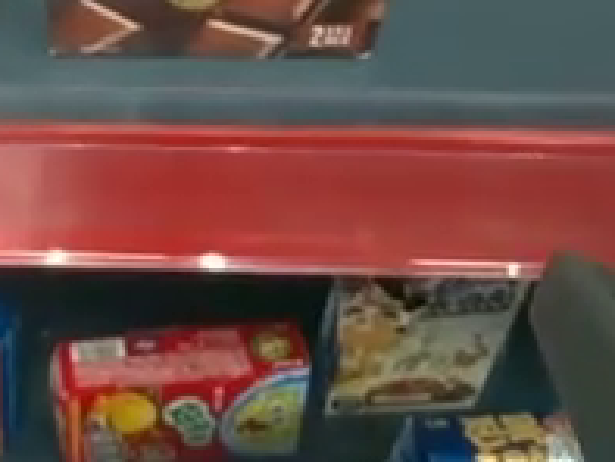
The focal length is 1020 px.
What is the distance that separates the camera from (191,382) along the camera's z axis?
56.2cm

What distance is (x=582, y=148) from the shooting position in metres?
0.286

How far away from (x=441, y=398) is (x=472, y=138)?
0.386 meters

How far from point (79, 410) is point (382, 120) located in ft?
1.120

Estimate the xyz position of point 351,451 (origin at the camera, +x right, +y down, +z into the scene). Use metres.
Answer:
(0.025, 0.131, 0.622)

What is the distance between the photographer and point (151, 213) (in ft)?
0.883

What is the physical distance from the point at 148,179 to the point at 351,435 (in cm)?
39.3

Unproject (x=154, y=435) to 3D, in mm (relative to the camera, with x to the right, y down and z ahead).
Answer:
(-86, 117, 580)

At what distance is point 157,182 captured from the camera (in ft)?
0.875

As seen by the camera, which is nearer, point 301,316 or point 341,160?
point 341,160

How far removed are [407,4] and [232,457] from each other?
0.362 metres

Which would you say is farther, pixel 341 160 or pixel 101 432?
pixel 101 432

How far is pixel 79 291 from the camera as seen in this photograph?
0.615m

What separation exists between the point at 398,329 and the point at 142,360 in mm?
144

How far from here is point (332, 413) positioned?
2.060 feet

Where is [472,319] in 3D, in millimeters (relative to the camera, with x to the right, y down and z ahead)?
(89, 51, 605)

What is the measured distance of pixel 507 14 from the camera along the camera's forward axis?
1.014ft

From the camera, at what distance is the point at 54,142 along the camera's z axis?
258 millimetres

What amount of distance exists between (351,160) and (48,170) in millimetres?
77

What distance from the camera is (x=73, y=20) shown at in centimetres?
26.4
